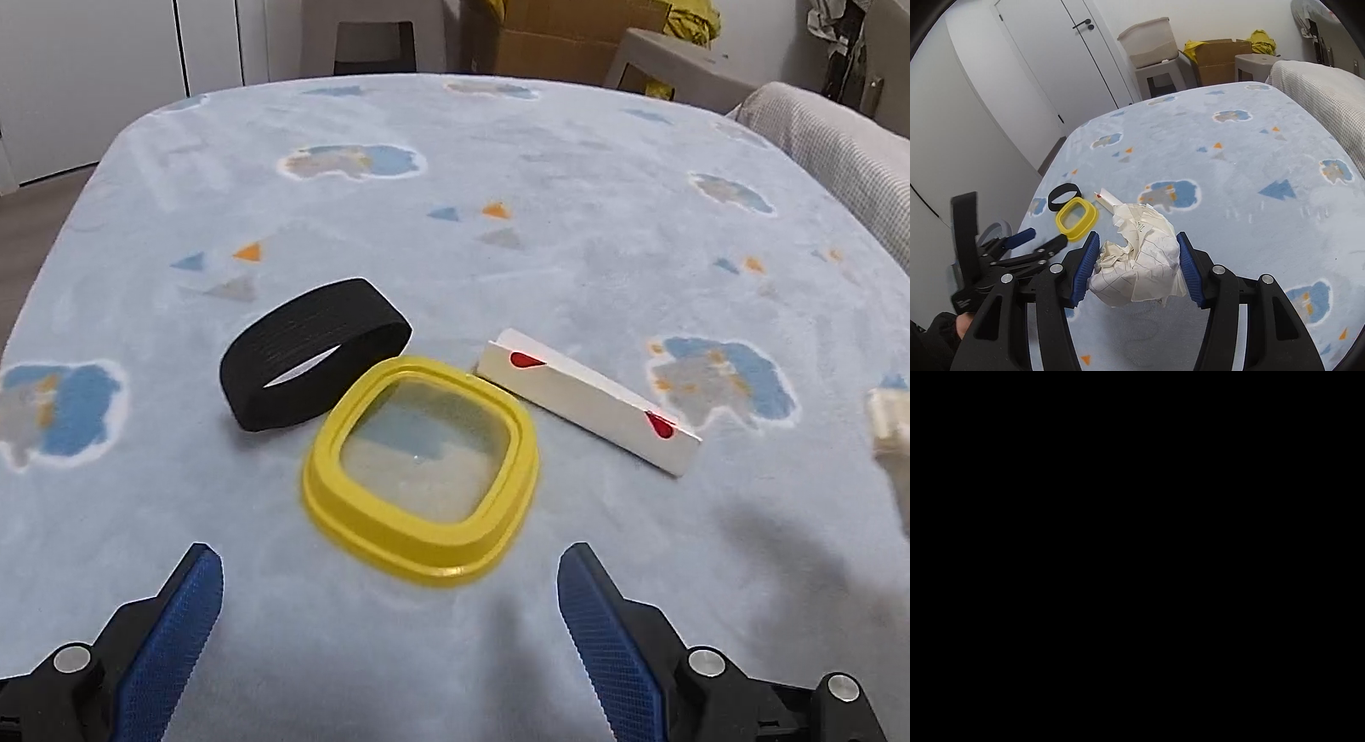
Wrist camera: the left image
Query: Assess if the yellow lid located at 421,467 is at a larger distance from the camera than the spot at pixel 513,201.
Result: nope
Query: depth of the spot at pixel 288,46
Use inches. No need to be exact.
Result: 44 in
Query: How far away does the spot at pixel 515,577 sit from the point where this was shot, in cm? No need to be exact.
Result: 15 cm
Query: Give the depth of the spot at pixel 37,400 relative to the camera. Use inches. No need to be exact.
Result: 6 in
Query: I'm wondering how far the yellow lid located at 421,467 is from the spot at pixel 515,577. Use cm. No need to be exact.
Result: 5 cm
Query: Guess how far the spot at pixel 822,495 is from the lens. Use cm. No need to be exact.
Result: 18 cm
